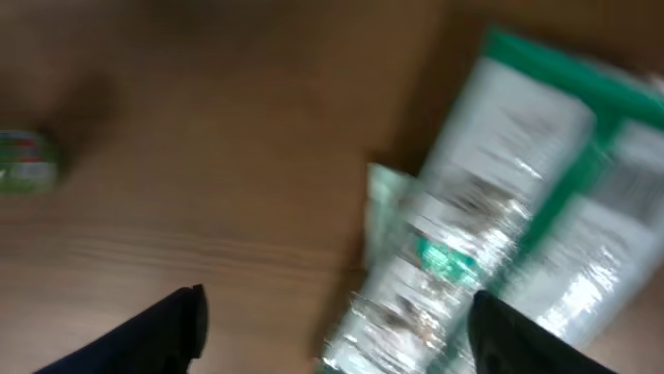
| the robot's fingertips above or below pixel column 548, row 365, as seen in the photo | above |
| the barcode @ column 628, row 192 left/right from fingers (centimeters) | right: 17 |
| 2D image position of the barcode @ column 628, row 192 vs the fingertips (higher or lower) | higher |
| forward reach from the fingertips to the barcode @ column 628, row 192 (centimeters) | 10 |
